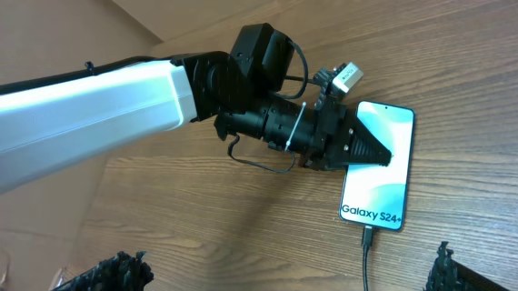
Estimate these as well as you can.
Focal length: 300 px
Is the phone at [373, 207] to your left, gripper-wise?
No
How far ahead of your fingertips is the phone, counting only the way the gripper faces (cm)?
23.7 centimeters
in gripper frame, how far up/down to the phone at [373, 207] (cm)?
Down: 13.1 centimeters
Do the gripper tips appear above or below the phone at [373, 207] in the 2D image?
Below
